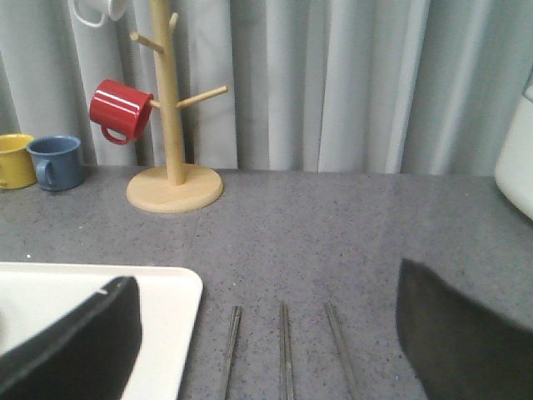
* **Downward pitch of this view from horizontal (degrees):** 30
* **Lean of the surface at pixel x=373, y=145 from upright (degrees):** 1
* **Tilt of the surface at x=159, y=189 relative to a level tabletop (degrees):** 1
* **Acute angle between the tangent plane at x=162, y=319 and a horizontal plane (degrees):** 1
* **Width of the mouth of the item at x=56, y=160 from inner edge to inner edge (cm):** 6
